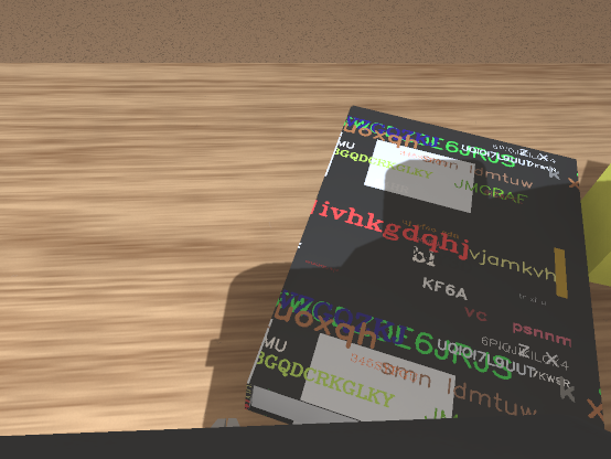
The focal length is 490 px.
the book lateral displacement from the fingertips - Right: 9 cm.
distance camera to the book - 23 cm.
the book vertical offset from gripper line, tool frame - Up: 4 cm.
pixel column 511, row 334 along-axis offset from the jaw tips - 6 cm.
